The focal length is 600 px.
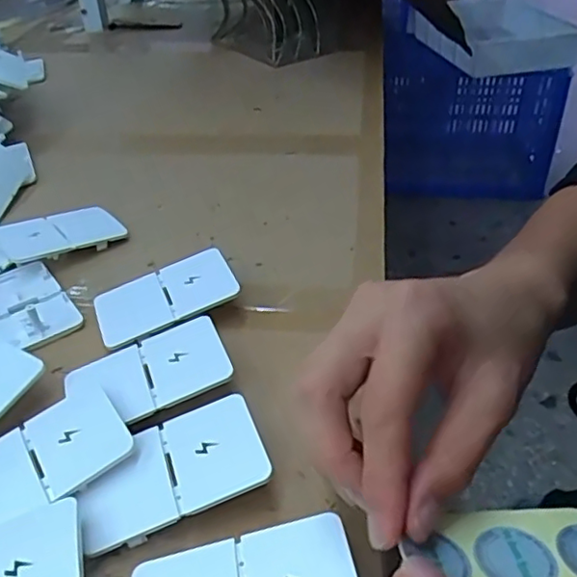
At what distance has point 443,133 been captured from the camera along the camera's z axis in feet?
6.049

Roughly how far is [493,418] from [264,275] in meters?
0.214

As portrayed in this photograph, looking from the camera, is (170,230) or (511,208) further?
(511,208)

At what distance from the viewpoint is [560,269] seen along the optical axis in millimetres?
300

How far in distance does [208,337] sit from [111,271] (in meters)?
0.131

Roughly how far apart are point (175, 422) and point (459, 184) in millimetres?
1701

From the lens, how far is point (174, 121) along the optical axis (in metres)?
0.628

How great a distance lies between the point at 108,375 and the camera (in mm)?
319

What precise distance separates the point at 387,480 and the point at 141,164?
0.415m

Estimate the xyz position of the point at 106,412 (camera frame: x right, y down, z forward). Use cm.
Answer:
(-9.0, 6.1, 29.1)

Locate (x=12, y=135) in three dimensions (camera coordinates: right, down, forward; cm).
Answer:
(-27.8, -15.4, 59.3)

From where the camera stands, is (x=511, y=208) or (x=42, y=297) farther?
(x=511, y=208)

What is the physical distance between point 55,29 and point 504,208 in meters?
1.347

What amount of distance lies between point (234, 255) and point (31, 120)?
1.177 feet

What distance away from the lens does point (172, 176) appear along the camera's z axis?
0.516m

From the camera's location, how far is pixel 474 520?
0.225m

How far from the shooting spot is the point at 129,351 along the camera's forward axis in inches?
13.10

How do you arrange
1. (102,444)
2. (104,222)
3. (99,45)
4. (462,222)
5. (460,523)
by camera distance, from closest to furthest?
(460,523) < (102,444) < (104,222) < (99,45) < (462,222)

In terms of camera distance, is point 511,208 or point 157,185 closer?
point 157,185

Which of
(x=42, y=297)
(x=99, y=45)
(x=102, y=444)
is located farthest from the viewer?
(x=99, y=45)

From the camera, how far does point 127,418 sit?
29.3 cm

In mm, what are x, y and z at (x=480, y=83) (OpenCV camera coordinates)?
(556, -597, 1796)

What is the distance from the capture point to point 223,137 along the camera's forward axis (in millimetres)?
594
